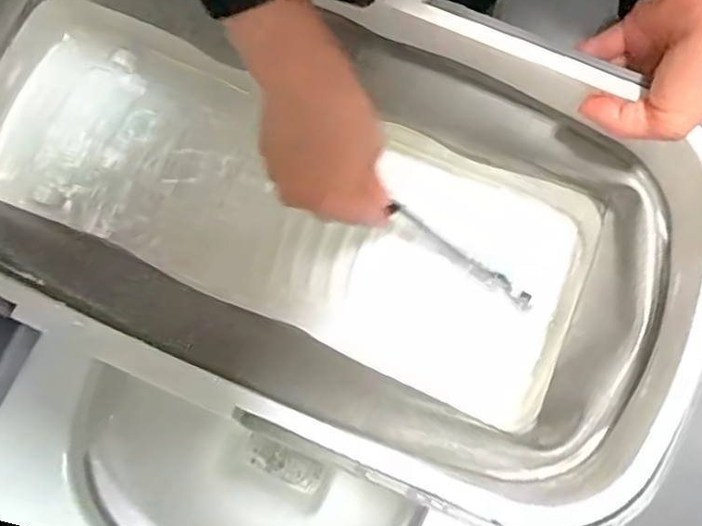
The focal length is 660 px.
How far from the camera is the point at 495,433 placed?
393 millimetres

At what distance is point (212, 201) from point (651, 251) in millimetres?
323

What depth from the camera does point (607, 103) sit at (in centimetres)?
35.3

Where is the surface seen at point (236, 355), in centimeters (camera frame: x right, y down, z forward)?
(-6.6, 5.2, 39.9)

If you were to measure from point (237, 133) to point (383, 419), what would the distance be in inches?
10.11

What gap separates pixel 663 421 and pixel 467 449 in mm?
111

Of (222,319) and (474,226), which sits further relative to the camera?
(474,226)

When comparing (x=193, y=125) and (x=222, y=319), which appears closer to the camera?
(x=222, y=319)

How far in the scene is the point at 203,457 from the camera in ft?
2.007

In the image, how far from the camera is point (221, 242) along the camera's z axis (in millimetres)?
515

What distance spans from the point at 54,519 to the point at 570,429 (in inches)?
15.94

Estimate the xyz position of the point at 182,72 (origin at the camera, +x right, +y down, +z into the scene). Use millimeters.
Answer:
(-137, -158, 533)

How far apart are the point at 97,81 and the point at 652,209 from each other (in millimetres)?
439

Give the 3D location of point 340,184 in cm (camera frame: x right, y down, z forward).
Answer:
(-0.5, -4.7, 37.6)

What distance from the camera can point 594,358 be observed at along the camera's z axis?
398 millimetres

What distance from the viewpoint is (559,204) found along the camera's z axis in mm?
499

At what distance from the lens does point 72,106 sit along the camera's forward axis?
1.763 ft

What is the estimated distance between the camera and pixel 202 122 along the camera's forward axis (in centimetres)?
53.0

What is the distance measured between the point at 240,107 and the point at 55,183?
15.5cm

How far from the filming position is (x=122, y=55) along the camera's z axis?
1.737ft

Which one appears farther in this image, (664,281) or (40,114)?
(40,114)
